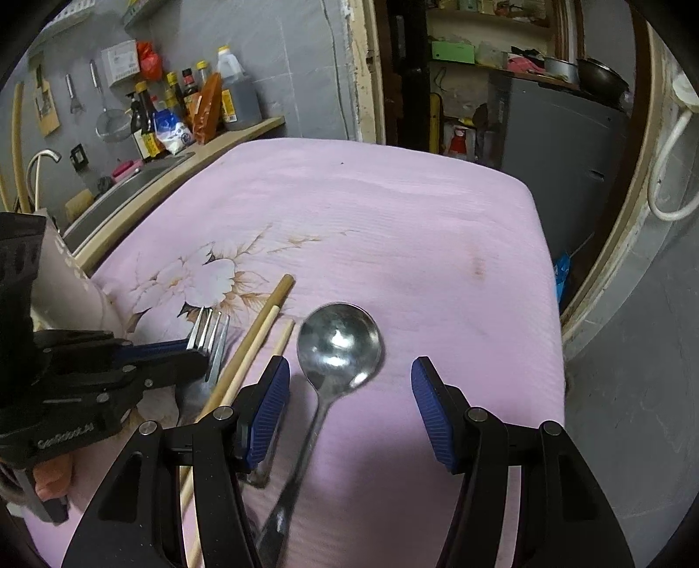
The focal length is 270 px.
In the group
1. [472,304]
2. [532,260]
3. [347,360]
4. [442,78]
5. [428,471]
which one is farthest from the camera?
[442,78]

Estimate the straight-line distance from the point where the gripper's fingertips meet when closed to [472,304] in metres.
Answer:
0.08

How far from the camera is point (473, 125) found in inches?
46.19

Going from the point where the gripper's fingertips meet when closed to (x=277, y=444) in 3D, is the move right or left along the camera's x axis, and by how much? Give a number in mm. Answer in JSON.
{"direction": "left", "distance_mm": 34}

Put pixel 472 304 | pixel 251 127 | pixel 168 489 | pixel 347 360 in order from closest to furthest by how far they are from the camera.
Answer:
1. pixel 168 489
2. pixel 347 360
3. pixel 472 304
4. pixel 251 127

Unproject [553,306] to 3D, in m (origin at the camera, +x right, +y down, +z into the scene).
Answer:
(0.138, 0.010, 0.140)

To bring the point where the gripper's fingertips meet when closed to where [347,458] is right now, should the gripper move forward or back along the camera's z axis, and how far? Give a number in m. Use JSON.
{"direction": "back", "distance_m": 0.026}

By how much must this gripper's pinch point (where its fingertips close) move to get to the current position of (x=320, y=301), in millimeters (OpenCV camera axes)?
(-18, -30, 39)

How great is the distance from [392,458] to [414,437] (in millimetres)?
14

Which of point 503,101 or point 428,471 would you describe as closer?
point 428,471

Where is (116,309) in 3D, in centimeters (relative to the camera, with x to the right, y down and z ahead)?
(-22.3, 1.7, 18.9)

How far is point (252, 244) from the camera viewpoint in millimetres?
214

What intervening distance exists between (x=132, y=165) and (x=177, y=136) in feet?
0.81

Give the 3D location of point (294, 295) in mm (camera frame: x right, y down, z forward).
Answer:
(-34, 2, 175)

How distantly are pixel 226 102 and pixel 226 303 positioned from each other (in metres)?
0.62

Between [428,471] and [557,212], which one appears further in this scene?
[557,212]

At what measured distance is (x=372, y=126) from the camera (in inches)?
21.82

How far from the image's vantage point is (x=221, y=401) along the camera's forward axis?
128 mm

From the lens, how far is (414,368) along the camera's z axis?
0.11 m

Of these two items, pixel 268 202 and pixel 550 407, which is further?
pixel 268 202

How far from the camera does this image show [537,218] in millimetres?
217

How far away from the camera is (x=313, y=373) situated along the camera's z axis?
0.13 metres

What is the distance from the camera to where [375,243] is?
0.650 feet

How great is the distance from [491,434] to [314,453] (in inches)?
3.09

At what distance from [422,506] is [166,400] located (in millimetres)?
153

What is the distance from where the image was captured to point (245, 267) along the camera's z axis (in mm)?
197

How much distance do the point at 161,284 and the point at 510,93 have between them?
3.211 feet
